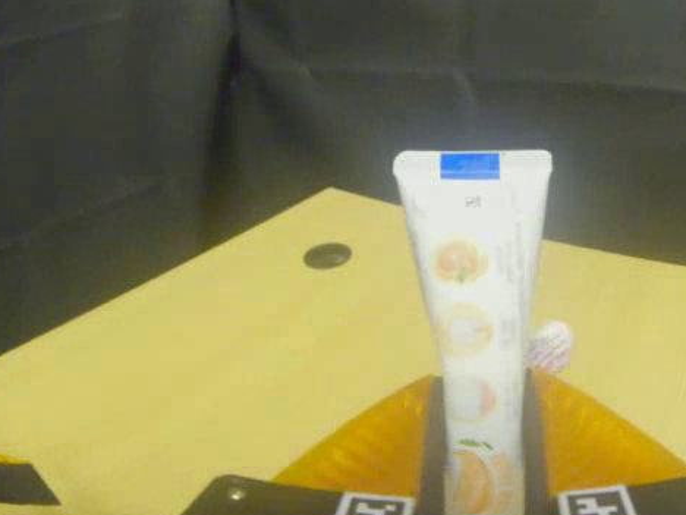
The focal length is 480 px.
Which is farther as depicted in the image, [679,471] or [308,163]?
[308,163]

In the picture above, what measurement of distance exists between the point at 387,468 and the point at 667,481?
0.192 ft

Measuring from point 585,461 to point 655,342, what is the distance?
11.58 inches

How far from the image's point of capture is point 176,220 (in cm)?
97.2

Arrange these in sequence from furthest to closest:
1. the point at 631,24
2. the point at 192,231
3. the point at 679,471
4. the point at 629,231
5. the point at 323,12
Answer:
the point at 192,231 → the point at 323,12 → the point at 629,231 → the point at 631,24 → the point at 679,471

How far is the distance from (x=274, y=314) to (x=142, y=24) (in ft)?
2.41

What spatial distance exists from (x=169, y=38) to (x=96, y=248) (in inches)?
22.12

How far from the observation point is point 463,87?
0.58m

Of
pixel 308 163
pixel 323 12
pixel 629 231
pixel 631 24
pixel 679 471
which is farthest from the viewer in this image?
pixel 308 163

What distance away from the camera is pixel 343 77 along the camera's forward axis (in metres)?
0.71

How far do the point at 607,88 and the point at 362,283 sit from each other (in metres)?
0.36

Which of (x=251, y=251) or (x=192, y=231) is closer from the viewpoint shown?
(x=251, y=251)

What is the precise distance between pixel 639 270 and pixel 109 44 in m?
1.01

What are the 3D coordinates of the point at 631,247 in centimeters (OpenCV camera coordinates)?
(34.7, -0.2, 50.1)

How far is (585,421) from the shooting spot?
4.11 inches

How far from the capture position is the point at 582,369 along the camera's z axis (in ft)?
1.02

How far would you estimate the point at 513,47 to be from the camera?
19.79 inches

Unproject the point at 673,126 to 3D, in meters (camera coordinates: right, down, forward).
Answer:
(0.347, -0.148, 0.392)

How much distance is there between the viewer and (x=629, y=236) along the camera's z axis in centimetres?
49.7

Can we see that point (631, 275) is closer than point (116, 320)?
Yes

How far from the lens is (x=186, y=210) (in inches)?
38.20

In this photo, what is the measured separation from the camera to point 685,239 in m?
0.44

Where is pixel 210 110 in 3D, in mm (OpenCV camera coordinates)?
(-285, -318, 902)
